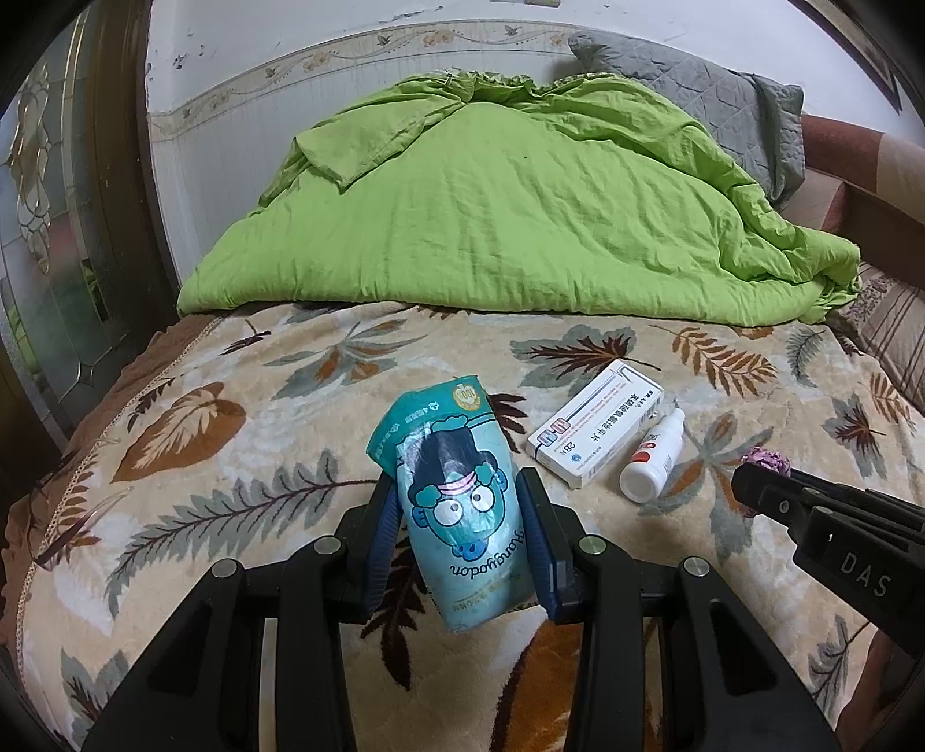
Prompt: I'd like to know the width of the teal tissue pack near (441,442). (Unit: centimeters)
Response: 3.6 cm

Prompt: For this image, determine the depth of the green duvet near (480,191). (Unit: centimeters)
Response: 44.1 cm

